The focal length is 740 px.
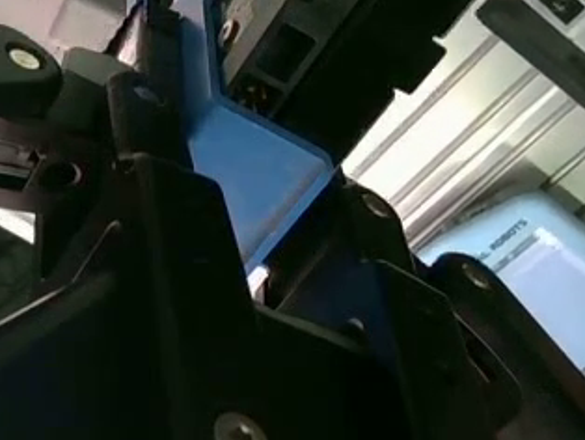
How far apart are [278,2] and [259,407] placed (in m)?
0.08

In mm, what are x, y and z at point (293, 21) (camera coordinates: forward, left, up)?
(126, 0, 34)

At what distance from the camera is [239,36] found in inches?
5.36

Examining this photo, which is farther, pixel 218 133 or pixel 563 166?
pixel 563 166

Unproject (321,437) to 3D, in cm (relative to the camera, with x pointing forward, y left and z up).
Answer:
(8.5, -0.3, -2.3)

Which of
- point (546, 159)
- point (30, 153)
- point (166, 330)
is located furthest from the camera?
point (546, 159)

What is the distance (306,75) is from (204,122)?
21 mm

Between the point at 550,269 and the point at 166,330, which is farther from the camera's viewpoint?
the point at 550,269

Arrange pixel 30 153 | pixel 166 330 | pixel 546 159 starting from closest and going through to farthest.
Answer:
pixel 166 330 < pixel 30 153 < pixel 546 159

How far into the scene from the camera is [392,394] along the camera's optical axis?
92mm

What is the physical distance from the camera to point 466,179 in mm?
571

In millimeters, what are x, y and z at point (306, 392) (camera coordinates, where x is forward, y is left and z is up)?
(89, -1, -19)

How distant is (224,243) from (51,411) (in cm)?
3.1

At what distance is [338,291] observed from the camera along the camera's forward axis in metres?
0.12

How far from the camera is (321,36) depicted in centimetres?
12.6

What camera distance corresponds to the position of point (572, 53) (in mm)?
336

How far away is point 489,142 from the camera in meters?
0.55

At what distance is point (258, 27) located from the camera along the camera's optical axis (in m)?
0.13

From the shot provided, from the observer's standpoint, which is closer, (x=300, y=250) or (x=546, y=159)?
(x=300, y=250)

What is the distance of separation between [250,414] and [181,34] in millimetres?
96

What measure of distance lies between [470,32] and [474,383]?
43.5 centimetres

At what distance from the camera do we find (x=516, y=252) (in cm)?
56.5

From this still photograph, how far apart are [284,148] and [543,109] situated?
0.46 m
